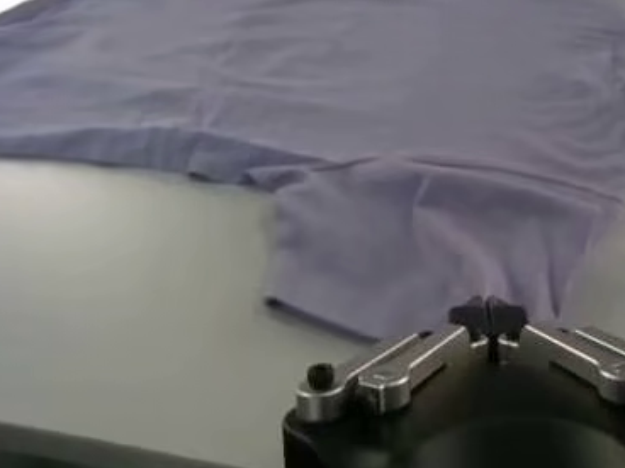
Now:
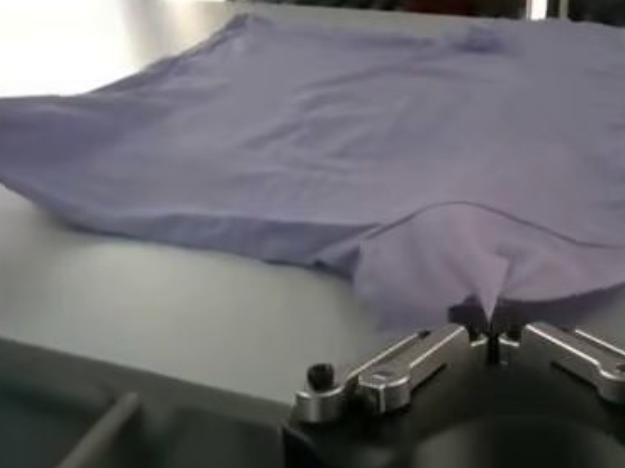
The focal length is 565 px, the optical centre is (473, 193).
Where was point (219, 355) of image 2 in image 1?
[36, 364]
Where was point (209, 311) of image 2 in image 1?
[32, 306]
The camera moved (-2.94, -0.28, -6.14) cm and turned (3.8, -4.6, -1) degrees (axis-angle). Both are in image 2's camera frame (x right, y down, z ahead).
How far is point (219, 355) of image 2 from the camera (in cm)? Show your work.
Same point in image 1: (36, 364)
Lens distortion: small
Without the rotation = (36, 364) rotated by (-3.8, 4.6, 1) degrees = (93, 388)
Disparity in x = 93 - 219 = -126 px
Pixels from centre = 93 - 473 = -380 px
Depth = (focal length × move right - pixels from centre × move ahead) / disparity = (565 × (-2.94) - (-380) × (-6.14)) / (-126) = (-1661.1 - 2333.2) / (-126) = -3994.3 / (-126) = 31.7 cm
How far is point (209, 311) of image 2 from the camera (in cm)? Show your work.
Same point in image 1: (32, 306)
Lens distortion: small
Without the rotation = (32, 306) rotated by (-3.8, 4.6, 1) degrees = (93, 331)
Disparity in x = 93 - 209 = -116 px
Pixels from centre = 93 - 473 = -380 px
Depth = (focal length × move right - pixels from centre × move ahead) / disparity = (565 × (-2.94) - (-380) × (-6.14)) / (-116) = (-1661.1 - 2333.2) / (-116) = -3994.3 / (-116) = 34.4 cm
